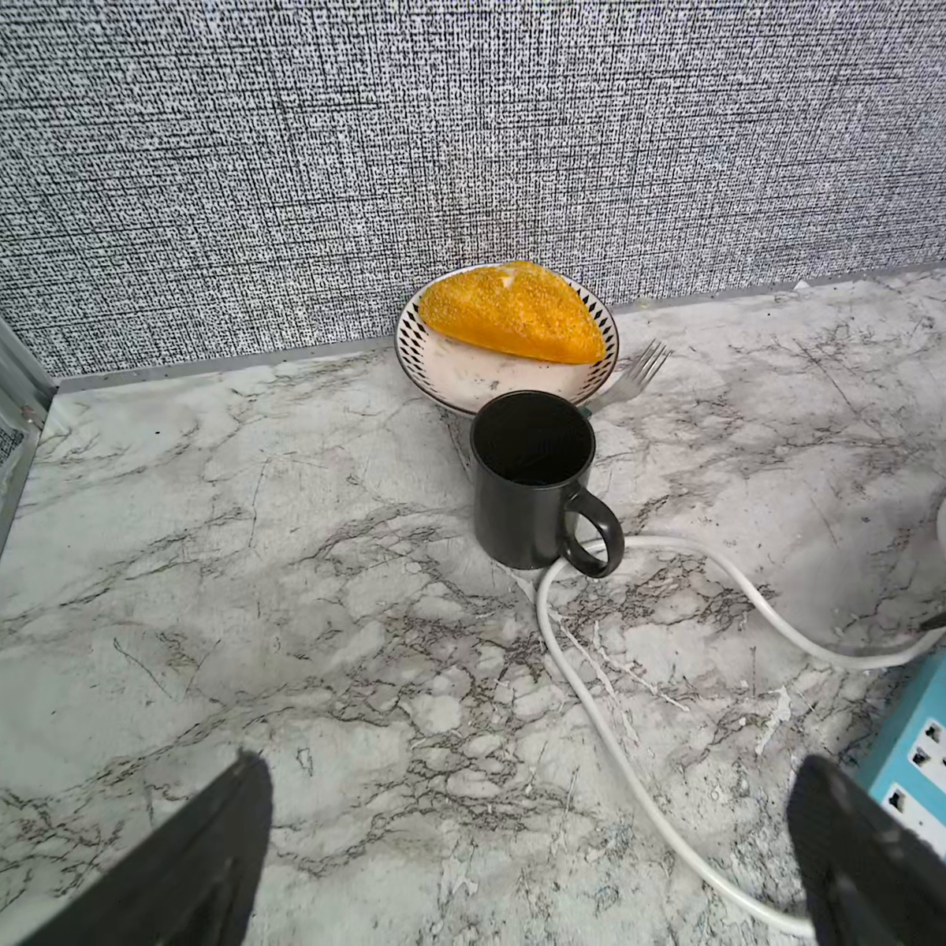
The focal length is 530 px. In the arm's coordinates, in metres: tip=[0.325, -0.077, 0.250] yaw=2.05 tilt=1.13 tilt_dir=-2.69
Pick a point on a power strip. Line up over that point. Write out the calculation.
Power strip: pixel (929, 773)
Spot straight below the gripper: (493, 874)
Error right in the image ≈ 0.239 m
Error up in the image ≈ 0.041 m
Image right, in the arm's axes = (cos(yaw), sin(yaw)) = (cos(2.05), sin(2.05)) = (-0.461, 0.887)
Image up, in the arm's axes = (-sin(yaw), cos(yaw)) = (-0.887, -0.461)
Move = error right · image right + error up · image up = 0.239 · (-0.461, 0.887) + 0.041 · (-0.887, -0.461) = (-0.147, 0.193) m
Goal = tip + move = (0.325, -0.077) + (-0.147, 0.193) = (0.178, 0.116) m
Distance to move = √((-0.147)² + 0.193²) = 0.243 m
Lined up before moving (within 0.02 m)? 0.243 ≥ 0.02, so no
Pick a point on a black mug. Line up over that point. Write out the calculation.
Black mug: pixel (530, 435)
Spot straight below the gripper: (493, 874)
Error right in the image ≈ 0.020 m
Error up in the image ≈ 0.235 m
Image right, in the arm's axes = (cos(yaw), sin(yaw)) = (cos(2.05), sin(2.05)) = (-0.461, 0.887)
Image up, in the arm's axes = (-sin(yaw), cos(yaw)) = (-0.887, -0.461)
Move = error right · image right + error up · image up = 0.020 · (-0.461, 0.887) + 0.235 · (-0.887, -0.461) = (-0.218, -0.091) m
Goal = tip + move = (0.325, -0.077) + (-0.218, -0.091) = (0.107, -0.168) m
Distance to move = √((-0.218)² + (-0.091)²) = 0.236 m
Lined up before moving (within 0.02 m)? 0.236 ≥ 0.02, so no
